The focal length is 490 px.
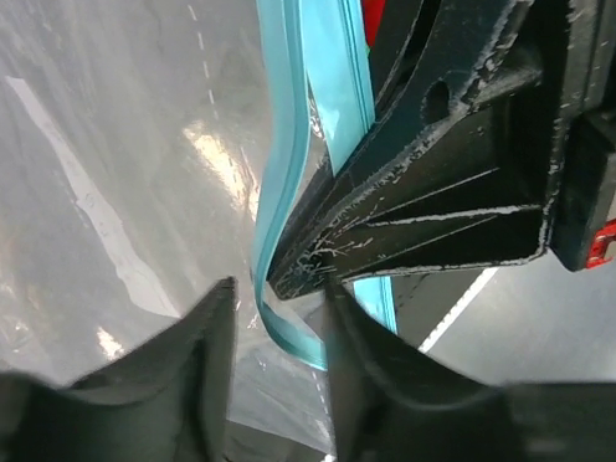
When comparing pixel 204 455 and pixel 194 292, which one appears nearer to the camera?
pixel 204 455

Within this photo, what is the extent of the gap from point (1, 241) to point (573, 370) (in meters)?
0.633

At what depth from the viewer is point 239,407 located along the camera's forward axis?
15.40 inches

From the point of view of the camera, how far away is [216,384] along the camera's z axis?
0.106 metres

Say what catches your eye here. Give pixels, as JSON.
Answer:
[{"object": "zipper", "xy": [282, 113]}]

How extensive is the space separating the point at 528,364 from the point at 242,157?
0.420 metres

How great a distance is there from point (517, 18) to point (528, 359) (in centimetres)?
56.1

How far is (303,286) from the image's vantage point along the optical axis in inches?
5.89

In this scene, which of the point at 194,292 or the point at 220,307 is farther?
the point at 194,292

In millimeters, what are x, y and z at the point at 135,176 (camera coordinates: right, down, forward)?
(-117, -37, 325)

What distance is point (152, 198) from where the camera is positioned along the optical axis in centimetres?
33.3

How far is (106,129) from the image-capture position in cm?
31.1

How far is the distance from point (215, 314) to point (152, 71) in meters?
0.259

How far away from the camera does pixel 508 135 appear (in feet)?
0.408

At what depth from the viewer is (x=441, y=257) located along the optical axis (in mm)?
147

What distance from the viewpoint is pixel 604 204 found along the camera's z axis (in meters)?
0.113

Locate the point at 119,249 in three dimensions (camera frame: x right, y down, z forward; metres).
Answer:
(-0.129, 0.012, 0.327)
